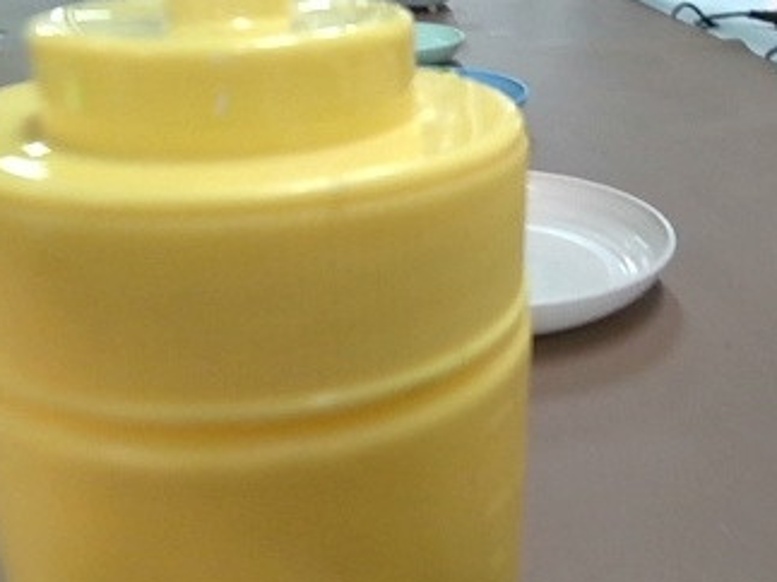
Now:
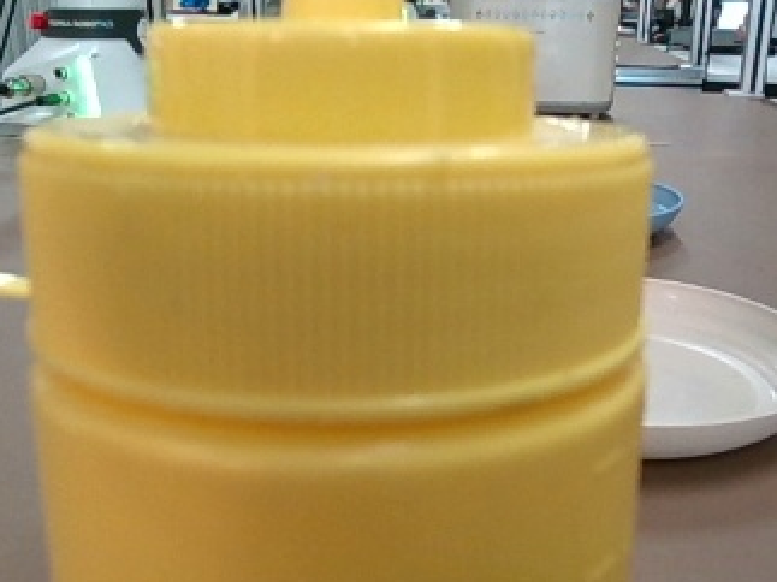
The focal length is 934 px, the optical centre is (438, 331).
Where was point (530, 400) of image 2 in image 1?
moved
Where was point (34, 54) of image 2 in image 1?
out of view
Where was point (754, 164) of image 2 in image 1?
[590, 50]
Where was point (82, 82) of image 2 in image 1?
out of view
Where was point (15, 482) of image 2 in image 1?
out of view
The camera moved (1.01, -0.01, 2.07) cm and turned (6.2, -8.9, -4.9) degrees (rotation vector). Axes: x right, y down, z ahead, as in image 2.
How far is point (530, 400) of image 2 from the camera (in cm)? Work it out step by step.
In image 1: it moved, so can't triangulate
Estimated depth ≈ 8.9 cm
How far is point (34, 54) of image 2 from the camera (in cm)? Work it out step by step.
In image 1: out of view, so can't triangulate
Estimated depth ≈ 115.5 cm
